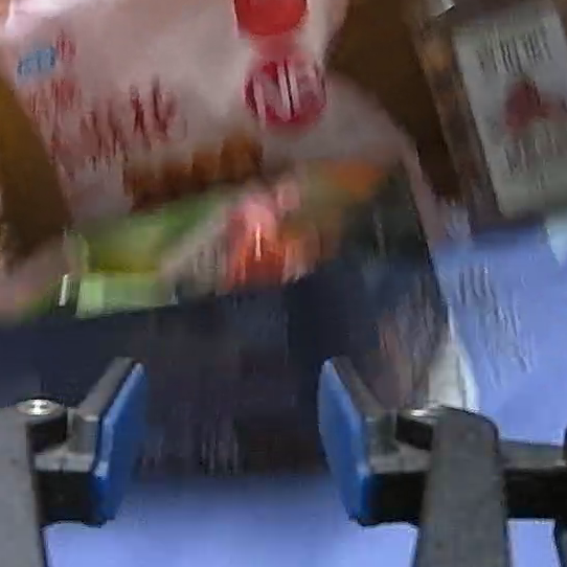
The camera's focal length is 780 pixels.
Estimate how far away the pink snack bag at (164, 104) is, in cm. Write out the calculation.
Real size ≈ 19.0 cm
Edge pixels: (53, 161), (343, 14)
Size in pixels = √((343 - 53)² + (161 - 14)²) = 325 px
Depth = focal length · real size / size in pixels = 780 · 19.0 / 325 = 45.6 cm
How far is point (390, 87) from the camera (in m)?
0.432
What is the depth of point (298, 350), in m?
0.251
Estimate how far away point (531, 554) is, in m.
0.172
